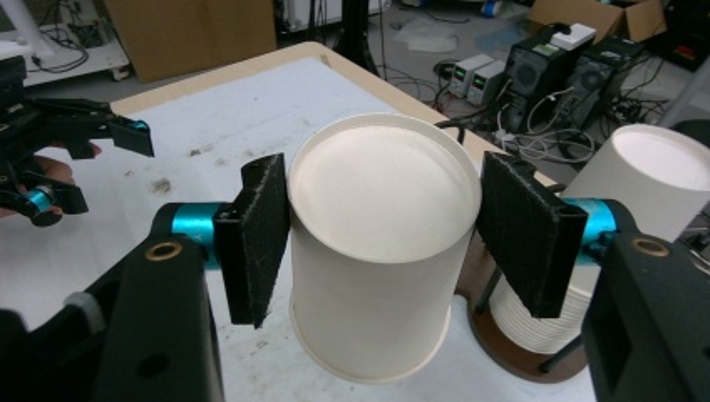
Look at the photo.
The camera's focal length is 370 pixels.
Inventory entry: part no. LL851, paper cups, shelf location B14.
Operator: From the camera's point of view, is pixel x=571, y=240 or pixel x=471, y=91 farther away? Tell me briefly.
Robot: Pixel x=471, y=91, by depth.
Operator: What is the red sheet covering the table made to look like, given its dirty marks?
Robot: The sheet is white, not red.
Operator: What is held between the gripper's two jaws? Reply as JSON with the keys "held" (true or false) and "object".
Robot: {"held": true, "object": "upside-down white paper cup"}
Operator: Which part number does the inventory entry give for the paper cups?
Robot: The part number for the paper cups is LL851.
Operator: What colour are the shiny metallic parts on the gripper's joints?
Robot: Bright teal blue
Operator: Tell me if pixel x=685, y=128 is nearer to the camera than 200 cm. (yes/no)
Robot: Yes.
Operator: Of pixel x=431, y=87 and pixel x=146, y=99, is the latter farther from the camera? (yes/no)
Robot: No.
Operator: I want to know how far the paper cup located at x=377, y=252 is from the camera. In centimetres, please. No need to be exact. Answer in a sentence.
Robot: I'd estimate 9 cm.
